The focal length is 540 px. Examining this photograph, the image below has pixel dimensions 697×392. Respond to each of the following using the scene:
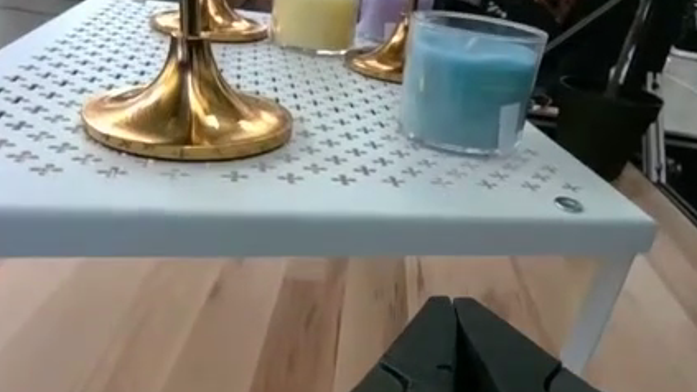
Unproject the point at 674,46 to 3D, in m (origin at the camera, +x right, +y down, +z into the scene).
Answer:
(0.432, -0.199, 0.677)

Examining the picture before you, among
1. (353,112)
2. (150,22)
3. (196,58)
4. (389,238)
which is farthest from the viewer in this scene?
(150,22)

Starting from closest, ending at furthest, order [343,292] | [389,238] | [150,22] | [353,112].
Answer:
[389,238]
[353,112]
[150,22]
[343,292]

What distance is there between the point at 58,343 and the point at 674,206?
0.573 meters

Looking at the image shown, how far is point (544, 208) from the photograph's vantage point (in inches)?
6.48

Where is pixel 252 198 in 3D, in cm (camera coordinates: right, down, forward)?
(-2.6, 0.1, 15.2)

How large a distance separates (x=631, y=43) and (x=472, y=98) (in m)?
0.494

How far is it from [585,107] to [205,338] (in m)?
0.497

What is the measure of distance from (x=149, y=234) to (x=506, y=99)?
0.130 m

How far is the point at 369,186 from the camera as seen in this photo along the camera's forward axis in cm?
16.5

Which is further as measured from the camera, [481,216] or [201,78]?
[201,78]

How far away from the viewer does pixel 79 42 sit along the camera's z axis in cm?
27.5

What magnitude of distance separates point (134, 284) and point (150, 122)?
0.217m

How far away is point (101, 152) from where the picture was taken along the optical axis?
0.170 metres

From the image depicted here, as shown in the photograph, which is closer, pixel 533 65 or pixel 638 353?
pixel 533 65

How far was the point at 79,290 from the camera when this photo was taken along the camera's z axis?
13.77 inches

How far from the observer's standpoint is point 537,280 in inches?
15.68

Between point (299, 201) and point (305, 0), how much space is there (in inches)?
7.79

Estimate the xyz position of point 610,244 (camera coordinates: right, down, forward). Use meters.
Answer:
(0.085, 0.016, 0.165)

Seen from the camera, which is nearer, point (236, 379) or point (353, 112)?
point (353, 112)

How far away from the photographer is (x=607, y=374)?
0.313 metres

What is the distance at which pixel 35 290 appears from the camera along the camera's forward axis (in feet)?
1.138

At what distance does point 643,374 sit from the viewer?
1.034 feet
